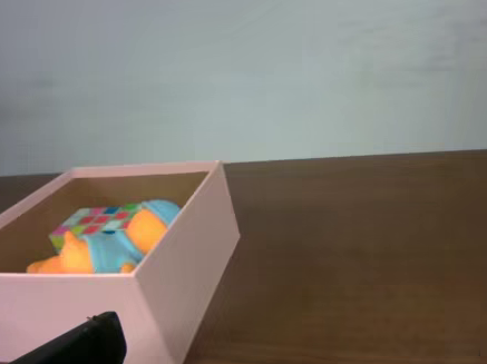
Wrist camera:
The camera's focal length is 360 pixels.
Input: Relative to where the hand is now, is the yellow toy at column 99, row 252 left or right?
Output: left
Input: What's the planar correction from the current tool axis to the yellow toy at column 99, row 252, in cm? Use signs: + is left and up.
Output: (15.3, -7.9)
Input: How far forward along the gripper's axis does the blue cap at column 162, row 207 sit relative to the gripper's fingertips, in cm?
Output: 20.9
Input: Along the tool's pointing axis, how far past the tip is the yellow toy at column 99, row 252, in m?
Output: 0.160
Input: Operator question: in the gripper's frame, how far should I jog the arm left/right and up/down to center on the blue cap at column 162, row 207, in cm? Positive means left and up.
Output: (12.0, -6.5)
